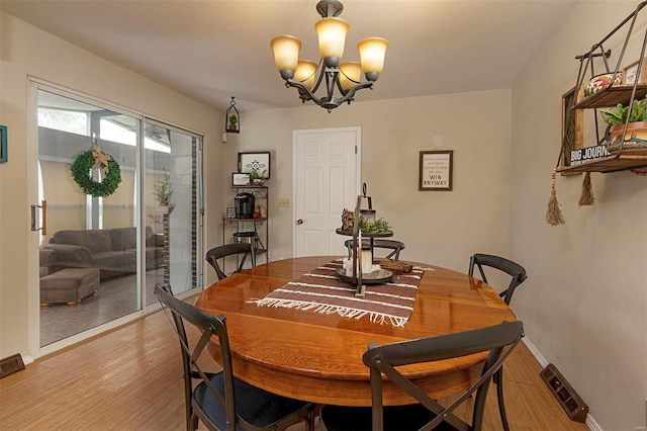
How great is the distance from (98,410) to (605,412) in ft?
8.87

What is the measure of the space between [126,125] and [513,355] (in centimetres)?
401

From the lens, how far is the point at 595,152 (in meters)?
1.35

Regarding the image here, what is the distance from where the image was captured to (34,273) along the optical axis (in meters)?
2.34

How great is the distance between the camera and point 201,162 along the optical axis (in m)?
4.12

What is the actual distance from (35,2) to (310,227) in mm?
3059

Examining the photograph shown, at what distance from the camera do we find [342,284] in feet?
5.51

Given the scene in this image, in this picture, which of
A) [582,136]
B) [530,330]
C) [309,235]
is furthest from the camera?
[309,235]

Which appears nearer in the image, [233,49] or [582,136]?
[582,136]

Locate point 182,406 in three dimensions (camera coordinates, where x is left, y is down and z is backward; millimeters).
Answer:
(821, 1110, -1847)

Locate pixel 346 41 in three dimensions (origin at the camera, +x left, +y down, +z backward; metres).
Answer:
(-0.17, -1.32, -2.41)

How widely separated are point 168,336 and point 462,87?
3800mm

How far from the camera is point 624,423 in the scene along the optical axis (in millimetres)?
1461

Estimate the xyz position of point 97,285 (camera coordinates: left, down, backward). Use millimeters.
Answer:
(2073, 645, -2910)

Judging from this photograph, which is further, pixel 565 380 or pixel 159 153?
pixel 159 153

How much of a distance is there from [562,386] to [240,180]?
3709 mm

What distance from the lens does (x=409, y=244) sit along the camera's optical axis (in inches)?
147

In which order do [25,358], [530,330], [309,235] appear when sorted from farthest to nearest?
1. [309,235]
2. [530,330]
3. [25,358]

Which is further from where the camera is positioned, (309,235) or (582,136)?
(309,235)

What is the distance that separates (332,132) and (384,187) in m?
0.96

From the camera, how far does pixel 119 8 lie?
205 cm

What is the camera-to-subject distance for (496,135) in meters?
3.46

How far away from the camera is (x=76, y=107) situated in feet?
8.68
